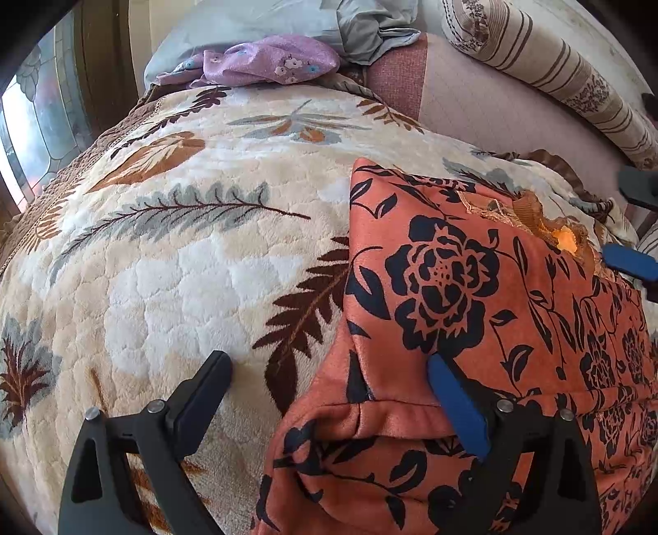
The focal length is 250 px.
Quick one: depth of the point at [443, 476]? 81 millimeters
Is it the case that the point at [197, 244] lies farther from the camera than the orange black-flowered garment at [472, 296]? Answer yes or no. yes
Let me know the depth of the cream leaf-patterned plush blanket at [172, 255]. 143 millimeters
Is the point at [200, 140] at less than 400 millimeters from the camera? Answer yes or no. yes
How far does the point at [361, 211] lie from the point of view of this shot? 140 millimeters
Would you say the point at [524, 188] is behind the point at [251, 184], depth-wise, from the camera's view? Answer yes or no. yes
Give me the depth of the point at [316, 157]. 211 millimeters
